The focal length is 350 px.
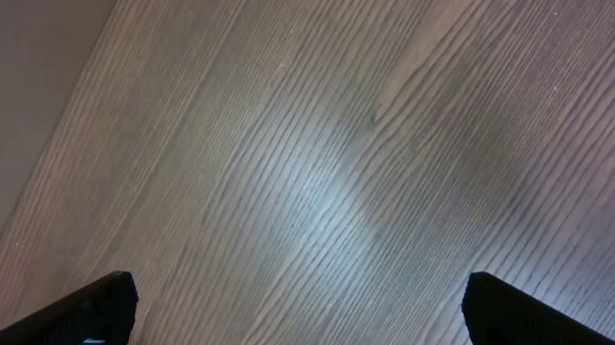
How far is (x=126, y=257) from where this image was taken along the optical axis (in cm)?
44.6

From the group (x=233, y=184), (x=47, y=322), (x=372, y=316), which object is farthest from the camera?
(x=233, y=184)

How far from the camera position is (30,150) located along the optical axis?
451 millimetres

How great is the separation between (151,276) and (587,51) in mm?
549

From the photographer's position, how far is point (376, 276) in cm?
38.8

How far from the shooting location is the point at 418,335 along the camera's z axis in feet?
1.248

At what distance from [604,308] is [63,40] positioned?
0.665 meters

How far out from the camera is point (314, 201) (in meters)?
0.399

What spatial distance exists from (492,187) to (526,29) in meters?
0.166

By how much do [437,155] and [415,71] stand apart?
0.310ft

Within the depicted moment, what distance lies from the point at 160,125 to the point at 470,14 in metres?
0.383

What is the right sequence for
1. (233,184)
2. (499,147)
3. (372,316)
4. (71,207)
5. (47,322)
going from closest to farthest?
(47,322)
(499,147)
(372,316)
(233,184)
(71,207)

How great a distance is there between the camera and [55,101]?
44.5cm

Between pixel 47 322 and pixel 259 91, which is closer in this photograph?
pixel 47 322

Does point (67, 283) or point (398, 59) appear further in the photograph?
point (67, 283)

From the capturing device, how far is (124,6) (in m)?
0.443

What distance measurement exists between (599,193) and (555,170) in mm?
43

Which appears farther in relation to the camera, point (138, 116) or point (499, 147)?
point (138, 116)

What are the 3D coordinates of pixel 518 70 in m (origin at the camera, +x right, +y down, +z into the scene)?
(0.217, -0.105, 0.360)

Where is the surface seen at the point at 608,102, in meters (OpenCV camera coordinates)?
(0.294, -0.068, 0.346)

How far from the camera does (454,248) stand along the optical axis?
0.373m

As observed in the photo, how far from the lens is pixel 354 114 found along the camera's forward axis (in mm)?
390

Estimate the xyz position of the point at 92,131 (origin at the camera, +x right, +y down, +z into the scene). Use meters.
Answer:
(-0.292, -0.056, 0.453)
